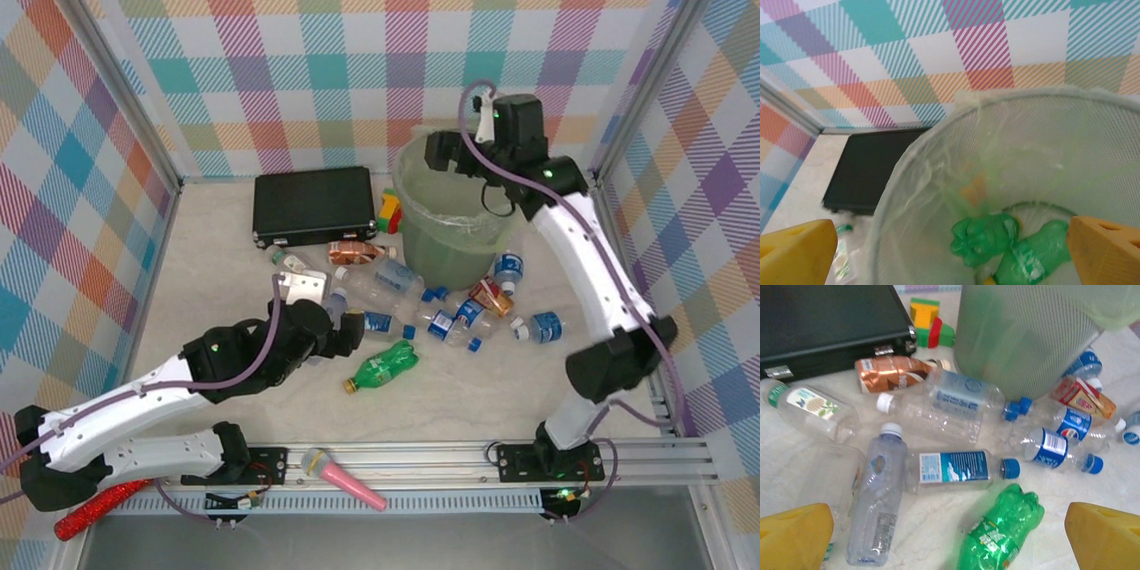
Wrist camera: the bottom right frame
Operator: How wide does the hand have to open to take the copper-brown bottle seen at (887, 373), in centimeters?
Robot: I'd estimate 5.3 cm.
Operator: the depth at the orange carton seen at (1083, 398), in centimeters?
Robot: It's roughly 39.0 cm from the lens.
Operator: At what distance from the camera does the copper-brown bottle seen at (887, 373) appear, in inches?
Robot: The camera is 14.6 in from the copper-brown bottle seen at (887, 373).
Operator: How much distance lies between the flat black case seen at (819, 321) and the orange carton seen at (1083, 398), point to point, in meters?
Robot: About 0.467 m, straight-line.
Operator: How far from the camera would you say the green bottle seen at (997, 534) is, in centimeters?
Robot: Maybe 26.9 cm.
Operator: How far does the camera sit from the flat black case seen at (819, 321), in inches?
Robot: About 15.5 in from the camera.
